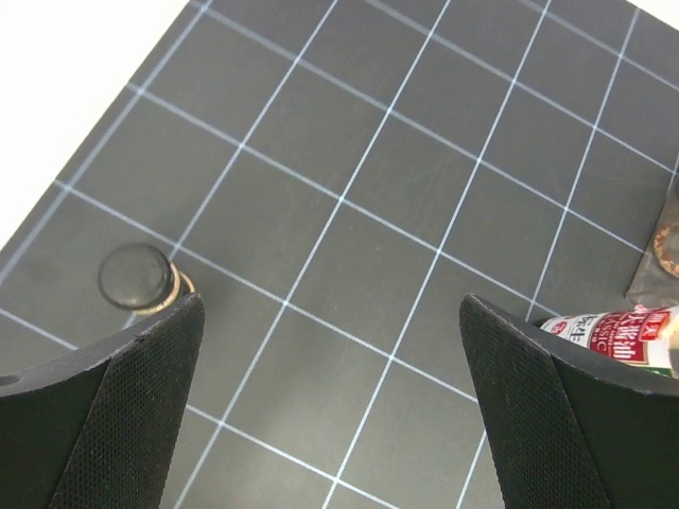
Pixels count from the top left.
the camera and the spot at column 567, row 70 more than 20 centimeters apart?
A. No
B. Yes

B

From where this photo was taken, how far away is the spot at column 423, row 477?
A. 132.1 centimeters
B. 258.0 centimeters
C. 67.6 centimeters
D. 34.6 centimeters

D

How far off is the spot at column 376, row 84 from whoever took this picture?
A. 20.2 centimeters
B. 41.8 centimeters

B

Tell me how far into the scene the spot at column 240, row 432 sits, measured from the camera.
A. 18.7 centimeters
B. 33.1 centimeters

B

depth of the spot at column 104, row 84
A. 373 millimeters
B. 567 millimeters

A

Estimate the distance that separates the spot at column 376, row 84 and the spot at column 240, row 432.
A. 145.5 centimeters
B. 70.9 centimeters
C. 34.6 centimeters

C

